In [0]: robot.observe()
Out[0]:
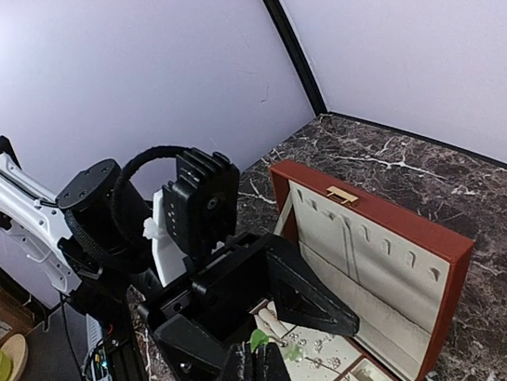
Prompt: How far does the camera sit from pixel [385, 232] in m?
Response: 0.251

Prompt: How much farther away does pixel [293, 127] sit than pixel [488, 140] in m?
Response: 0.454

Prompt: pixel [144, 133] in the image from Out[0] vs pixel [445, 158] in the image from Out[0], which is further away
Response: pixel [144, 133] in the image from Out[0]

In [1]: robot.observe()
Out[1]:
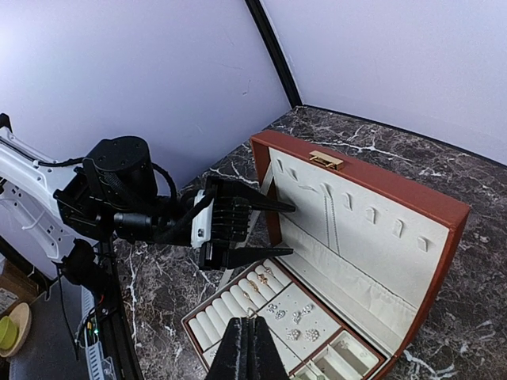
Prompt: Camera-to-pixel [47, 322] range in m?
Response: 0.543

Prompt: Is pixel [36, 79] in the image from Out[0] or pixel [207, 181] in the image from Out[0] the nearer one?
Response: pixel [207, 181] in the image from Out[0]

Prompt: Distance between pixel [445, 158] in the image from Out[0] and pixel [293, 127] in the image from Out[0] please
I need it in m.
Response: 0.489

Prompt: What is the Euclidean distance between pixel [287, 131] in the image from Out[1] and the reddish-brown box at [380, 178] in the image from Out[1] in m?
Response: 0.575

